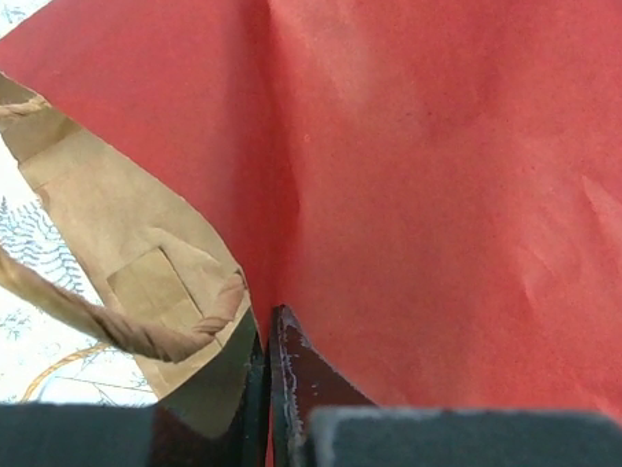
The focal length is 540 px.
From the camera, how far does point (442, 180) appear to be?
19.4 cm

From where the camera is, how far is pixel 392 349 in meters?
0.177

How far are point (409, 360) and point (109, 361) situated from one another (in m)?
0.226

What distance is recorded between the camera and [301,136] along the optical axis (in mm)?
177

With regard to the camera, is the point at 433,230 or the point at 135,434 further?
the point at 433,230

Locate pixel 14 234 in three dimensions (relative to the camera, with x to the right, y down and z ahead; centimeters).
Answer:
(-21.1, 0.0, 36.3)

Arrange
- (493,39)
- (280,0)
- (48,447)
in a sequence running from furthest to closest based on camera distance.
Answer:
(493,39) > (280,0) > (48,447)

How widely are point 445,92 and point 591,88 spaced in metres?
0.066

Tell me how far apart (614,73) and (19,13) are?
42.8 cm

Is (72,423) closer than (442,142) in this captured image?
Yes

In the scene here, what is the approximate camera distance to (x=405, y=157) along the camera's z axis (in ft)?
0.617

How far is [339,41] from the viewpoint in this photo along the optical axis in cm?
18.3

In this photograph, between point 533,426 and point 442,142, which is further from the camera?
point 442,142

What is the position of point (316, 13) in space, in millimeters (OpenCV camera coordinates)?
(1, -74, 181)

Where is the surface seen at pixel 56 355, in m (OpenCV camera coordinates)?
(-0.166, 0.079, 0.335)

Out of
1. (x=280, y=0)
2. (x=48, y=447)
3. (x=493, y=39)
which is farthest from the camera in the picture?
(x=493, y=39)

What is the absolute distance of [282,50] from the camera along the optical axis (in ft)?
0.581

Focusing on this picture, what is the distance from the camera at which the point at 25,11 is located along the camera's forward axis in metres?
0.423

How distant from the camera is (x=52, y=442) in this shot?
31 millimetres

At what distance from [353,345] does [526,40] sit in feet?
0.437

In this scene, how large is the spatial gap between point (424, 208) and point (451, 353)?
5.1 cm

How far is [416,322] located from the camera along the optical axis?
7.21 inches

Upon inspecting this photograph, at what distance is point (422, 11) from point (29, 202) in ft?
1.004
